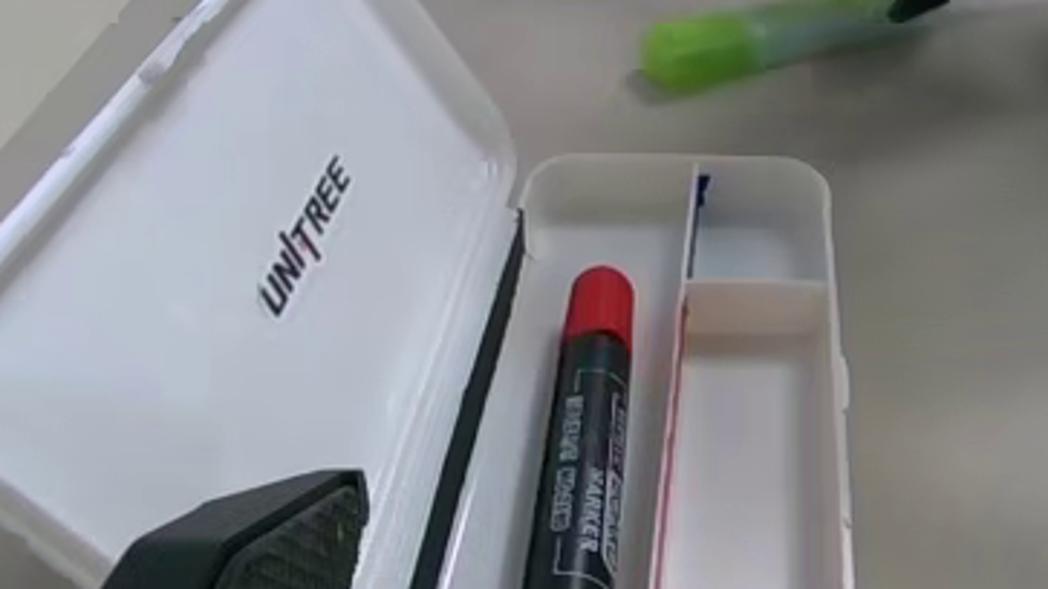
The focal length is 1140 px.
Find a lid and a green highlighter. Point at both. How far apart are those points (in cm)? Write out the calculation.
Lid: pixel (226, 301), depth ≈ 19.2 cm
Green highlighter: pixel (694, 50), depth ≈ 34.8 cm
Gap across the image ≈ 12.7 cm
Depth gap = 34.8 − 19.2 = 15.6 cm
Total distance = √(gap across the image² + depth gap²) = √(12.7² + 15.6²) = 20.1 cm
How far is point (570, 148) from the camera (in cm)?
33.2
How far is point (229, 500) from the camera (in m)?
0.093
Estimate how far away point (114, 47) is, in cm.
38.3
